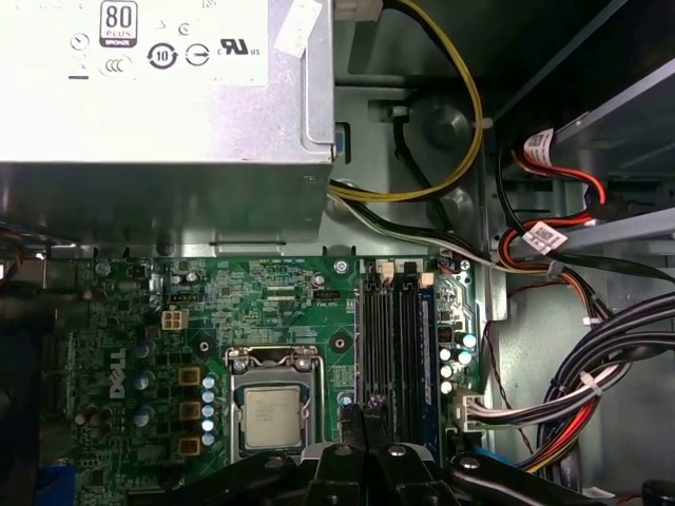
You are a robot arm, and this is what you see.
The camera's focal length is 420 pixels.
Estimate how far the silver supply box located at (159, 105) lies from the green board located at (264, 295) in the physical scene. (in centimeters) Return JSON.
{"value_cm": 14.9}
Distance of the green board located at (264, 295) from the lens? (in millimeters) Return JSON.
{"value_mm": 235}
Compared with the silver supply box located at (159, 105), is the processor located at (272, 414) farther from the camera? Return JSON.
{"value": true}
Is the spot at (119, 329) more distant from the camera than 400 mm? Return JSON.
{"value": false}
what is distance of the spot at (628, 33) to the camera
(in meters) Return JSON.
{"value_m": 0.152}
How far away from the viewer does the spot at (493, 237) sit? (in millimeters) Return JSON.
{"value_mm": 252}
